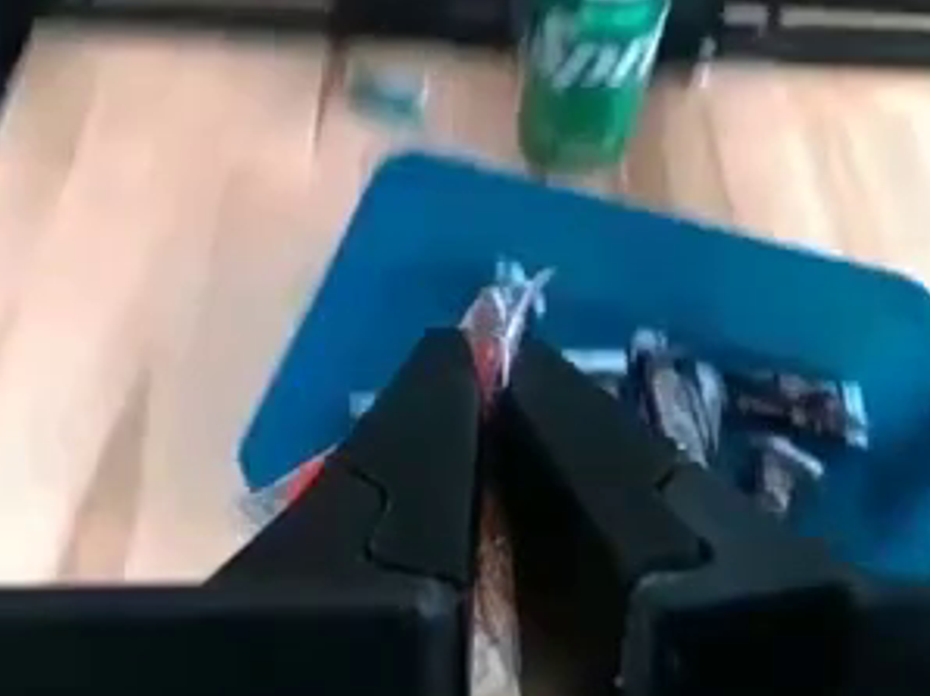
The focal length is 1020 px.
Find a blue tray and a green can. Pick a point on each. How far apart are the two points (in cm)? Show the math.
Blue tray: at (772, 307), depth ≈ 46.1 cm
Green can: at (600, 17), depth ≈ 47.6 cm
Offset across the image ≈ 15.5 cm
Depth offset = 47.6 - 46.1 = 1.5 cm
Distance = √(offset across the image² + depth offset²) = √(15.5² + 1.5²) = 15.6 cm
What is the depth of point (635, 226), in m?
0.46
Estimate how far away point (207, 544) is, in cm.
42.2
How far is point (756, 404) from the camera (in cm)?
45.6
